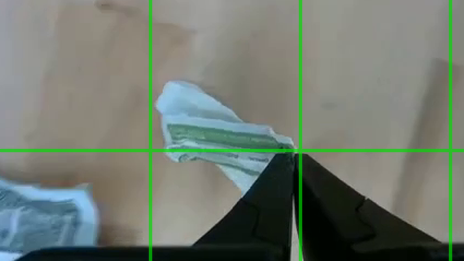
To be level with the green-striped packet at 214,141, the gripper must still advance 1.6 centimetres.
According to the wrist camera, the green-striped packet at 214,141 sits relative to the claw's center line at 0.3 centimetres up.
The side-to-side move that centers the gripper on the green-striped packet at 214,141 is 2.8 centimetres to the left.
